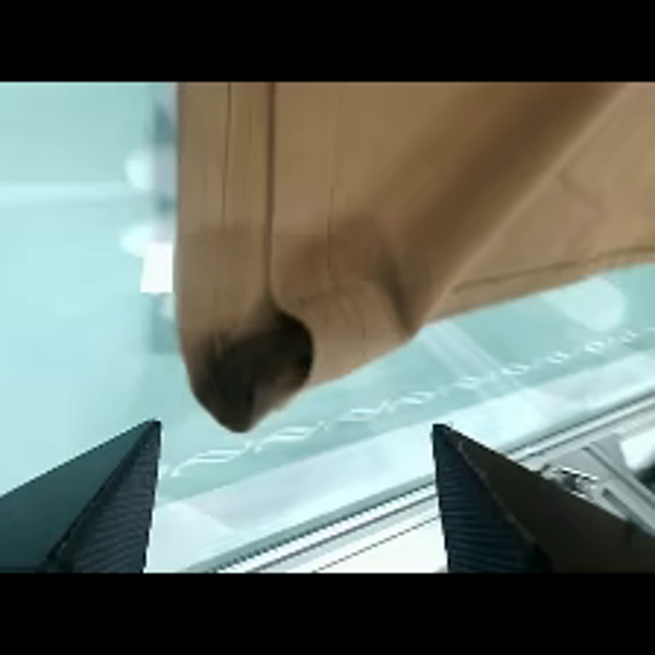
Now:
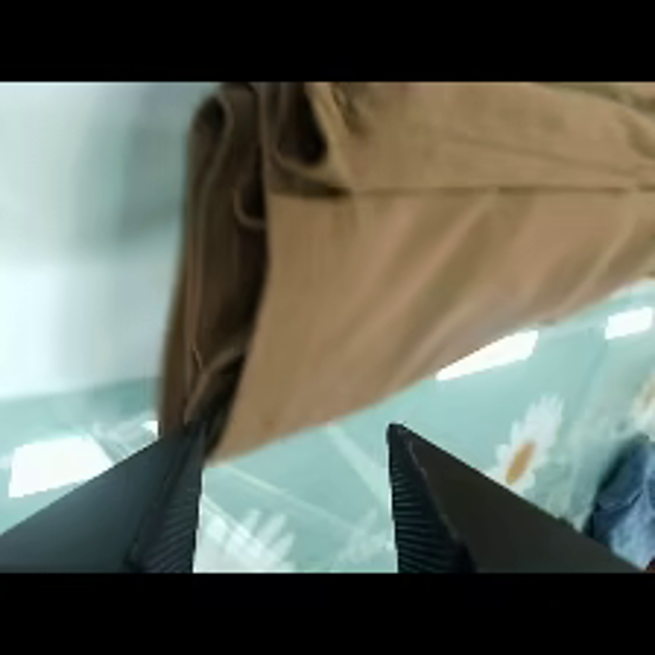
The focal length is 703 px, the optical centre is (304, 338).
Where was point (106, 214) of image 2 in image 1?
out of view
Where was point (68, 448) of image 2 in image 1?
out of view
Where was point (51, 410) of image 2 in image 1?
out of view
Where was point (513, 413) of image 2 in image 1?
out of view
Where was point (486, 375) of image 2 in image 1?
out of view
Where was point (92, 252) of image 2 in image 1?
out of view
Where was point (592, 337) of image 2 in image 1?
out of view
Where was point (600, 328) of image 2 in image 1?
out of view
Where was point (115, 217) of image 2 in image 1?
out of view
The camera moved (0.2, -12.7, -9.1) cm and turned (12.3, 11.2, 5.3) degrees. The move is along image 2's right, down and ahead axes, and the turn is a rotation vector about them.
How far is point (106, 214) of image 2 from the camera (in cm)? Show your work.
In image 1: out of view, so can't triangulate
Depth by eye ≈ 19.8 cm
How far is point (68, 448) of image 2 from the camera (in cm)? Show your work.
In image 1: out of view, so can't triangulate
Depth by eye ≈ 22.3 cm
